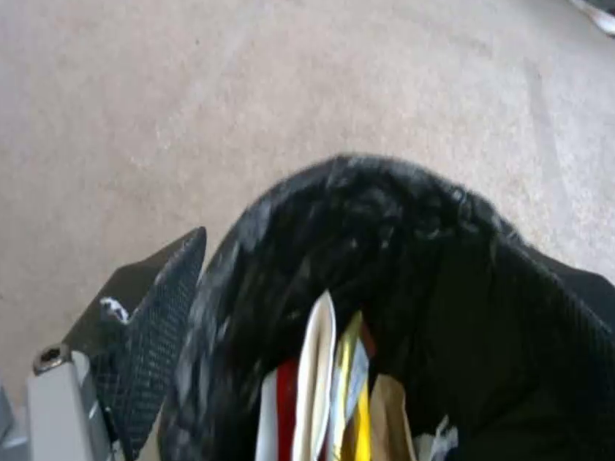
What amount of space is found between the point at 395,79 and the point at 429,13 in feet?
1.044

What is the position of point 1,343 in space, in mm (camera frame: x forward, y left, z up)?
(325, 284, -79)

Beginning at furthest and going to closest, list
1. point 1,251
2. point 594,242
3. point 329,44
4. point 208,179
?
1. point 329,44
2. point 594,242
3. point 208,179
4. point 1,251

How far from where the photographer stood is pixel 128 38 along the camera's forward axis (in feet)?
1.944

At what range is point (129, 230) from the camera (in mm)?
412

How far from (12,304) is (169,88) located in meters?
0.312

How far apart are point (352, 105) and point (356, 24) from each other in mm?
248

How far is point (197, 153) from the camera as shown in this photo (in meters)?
0.494

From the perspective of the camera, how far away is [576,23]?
1134 mm

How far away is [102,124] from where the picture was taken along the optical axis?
48.5cm

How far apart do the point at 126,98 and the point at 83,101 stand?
5.5 cm

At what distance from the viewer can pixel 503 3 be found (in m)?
1.079

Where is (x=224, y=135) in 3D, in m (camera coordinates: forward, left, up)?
(0.525, 0.122, 0.105)

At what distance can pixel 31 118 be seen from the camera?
46.4 centimetres

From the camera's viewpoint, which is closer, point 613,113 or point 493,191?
point 493,191

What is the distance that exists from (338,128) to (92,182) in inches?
14.30

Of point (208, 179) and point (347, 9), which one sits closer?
point (208, 179)

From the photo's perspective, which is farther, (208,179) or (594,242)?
(594,242)

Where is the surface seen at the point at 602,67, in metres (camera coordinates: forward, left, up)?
(0.998, -0.832, 0.344)

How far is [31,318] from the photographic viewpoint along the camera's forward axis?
342mm

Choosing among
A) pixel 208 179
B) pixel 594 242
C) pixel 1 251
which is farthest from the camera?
pixel 594 242

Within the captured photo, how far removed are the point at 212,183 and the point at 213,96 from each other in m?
0.146

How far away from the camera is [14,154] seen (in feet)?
1.412
